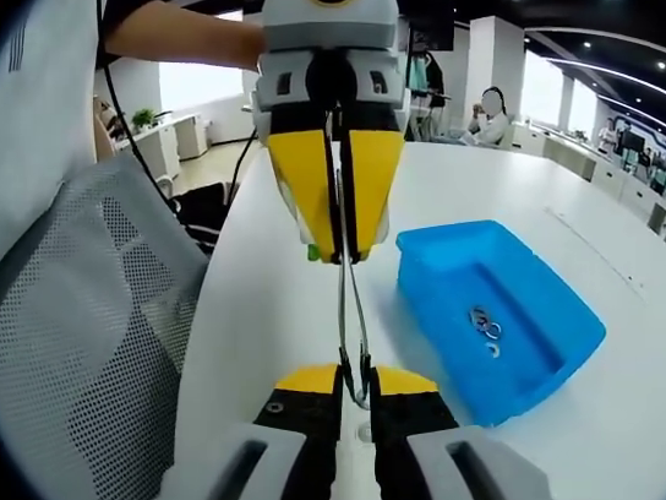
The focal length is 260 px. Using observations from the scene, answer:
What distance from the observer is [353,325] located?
201 millimetres

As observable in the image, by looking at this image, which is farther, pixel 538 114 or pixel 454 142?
pixel 538 114

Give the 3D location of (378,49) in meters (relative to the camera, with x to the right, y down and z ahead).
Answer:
(0.024, -0.122, 0.121)

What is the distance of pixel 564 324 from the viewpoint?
0.144 metres

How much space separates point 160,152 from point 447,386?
3430mm

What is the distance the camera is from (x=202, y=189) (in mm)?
955

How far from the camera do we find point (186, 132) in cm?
318.7

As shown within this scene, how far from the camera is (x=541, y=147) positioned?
2043 millimetres

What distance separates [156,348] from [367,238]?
0.722 feet

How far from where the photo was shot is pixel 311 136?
91 mm

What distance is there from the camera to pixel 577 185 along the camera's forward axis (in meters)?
0.541

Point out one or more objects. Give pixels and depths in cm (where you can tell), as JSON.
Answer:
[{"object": "mesh chair", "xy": [76, 356]}, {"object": "container", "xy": [448, 342], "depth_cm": 15.5}]

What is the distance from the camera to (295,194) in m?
0.086

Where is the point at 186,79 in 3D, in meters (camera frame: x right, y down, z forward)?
(-2.568, -2.851, 3.158)

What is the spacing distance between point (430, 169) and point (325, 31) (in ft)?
1.512

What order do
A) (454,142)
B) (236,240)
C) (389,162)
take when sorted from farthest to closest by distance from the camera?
(454,142) > (236,240) > (389,162)

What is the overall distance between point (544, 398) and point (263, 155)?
2.252 ft

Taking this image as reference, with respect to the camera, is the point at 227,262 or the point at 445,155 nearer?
the point at 227,262
